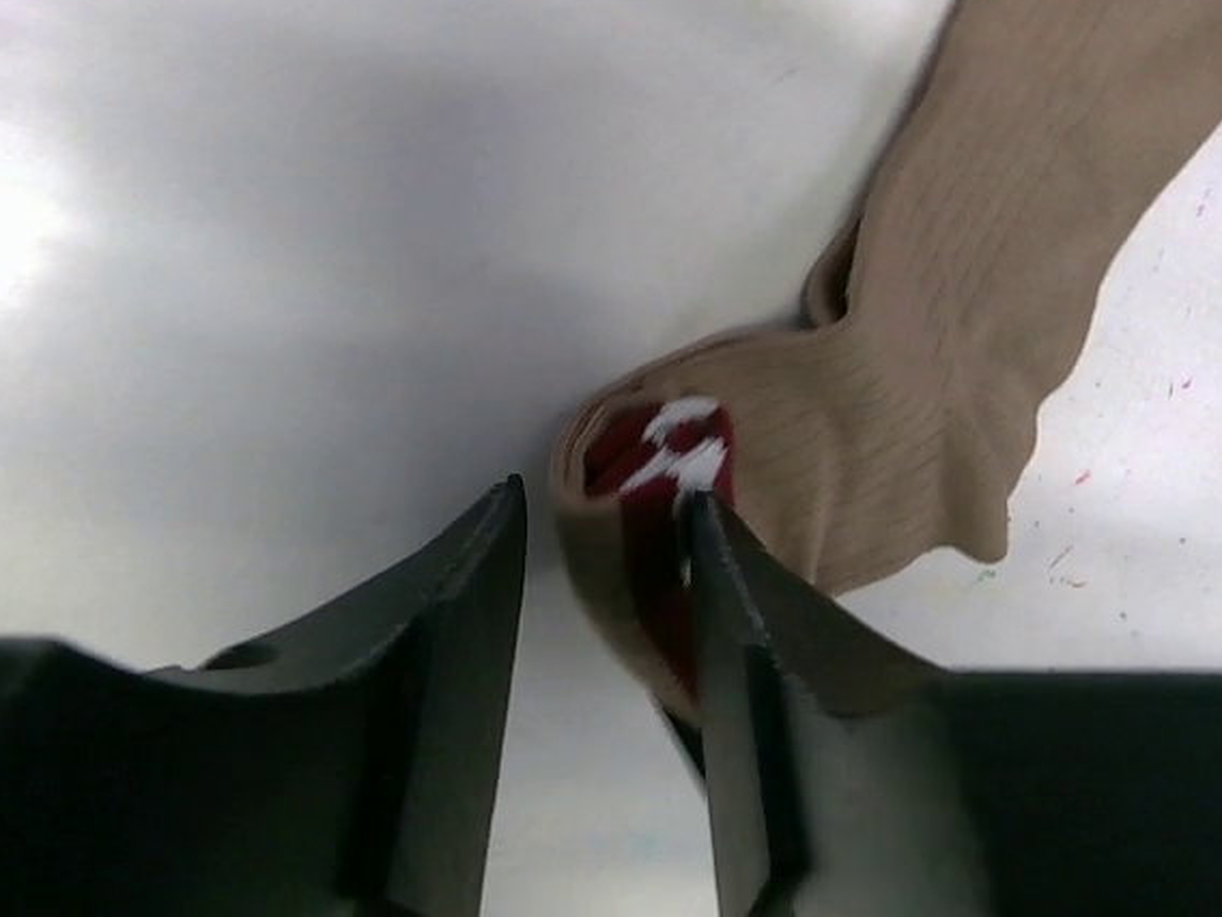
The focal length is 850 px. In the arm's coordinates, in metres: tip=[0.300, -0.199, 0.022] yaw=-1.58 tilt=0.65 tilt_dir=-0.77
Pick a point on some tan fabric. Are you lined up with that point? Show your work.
Tan fabric: pixel (1121, 11)
Where the gripper would land if it went straight down: (608, 505)
Gap right in the image ≈ 0.116 m
Gap up in the image ≈ 0.081 m
Image right, in the arm's axes = (cos(yaw), sin(yaw)) = (cos(-1.58), sin(-1.58)) = (-0.009, -1.000)
Image up, in the arm's axes = (-sin(yaw), cos(yaw)) = (1.000, -0.009)
Move = gap right * image right + gap up * image up = 0.116 * (-0.009, -1.000) + 0.081 * (1.000, -0.009) = (0.080, -0.117) m
Goal = tip + move = (0.300, -0.199) + (0.080, -0.117) = (0.380, -0.316) m
Length of the move = sqrt(0.080^2 + (-0.117)^2) = 0.142 m
Lined up (within 0.02 m)? 0.142 >= 0.02, so no
